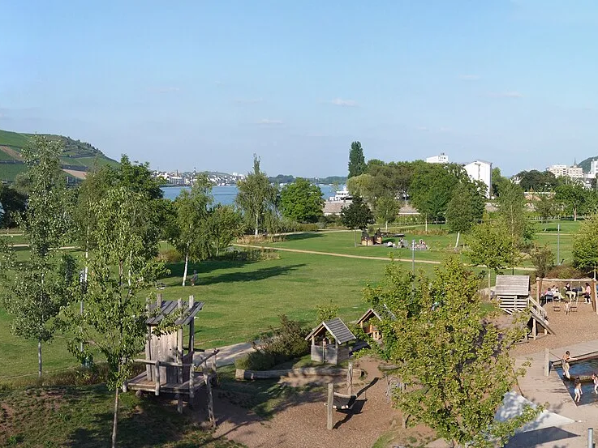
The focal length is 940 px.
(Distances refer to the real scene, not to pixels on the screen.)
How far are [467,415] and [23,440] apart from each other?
804 centimetres

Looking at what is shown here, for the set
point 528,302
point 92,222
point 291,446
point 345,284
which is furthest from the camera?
point 345,284

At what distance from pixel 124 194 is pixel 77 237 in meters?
3.87

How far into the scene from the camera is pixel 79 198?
34119 millimetres

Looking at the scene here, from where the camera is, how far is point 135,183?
56.2 meters

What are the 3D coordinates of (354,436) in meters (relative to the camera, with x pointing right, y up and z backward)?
(1.14, -4.41, -19.52)

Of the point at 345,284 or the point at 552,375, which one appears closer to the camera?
the point at 552,375

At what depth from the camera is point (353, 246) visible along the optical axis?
68.0 meters

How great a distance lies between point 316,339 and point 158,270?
10015mm

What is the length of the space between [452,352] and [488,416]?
1248 millimetres

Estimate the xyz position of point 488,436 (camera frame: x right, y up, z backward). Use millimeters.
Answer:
(3284, -3676, -16262)

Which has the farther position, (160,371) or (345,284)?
(345,284)

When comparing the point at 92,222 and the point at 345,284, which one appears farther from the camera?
the point at 345,284

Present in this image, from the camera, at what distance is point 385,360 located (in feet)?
85.0

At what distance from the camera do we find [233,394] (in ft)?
71.5

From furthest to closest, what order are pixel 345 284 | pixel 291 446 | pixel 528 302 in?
pixel 345 284 > pixel 528 302 > pixel 291 446

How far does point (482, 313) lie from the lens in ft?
58.6

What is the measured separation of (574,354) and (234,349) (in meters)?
10.5

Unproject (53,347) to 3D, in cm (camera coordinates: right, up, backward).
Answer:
(-708, -356, -2731)

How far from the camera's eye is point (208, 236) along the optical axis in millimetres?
49492

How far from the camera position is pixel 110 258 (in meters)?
16.6

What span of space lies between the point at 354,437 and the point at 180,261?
1359 inches

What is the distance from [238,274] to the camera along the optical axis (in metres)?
48.5
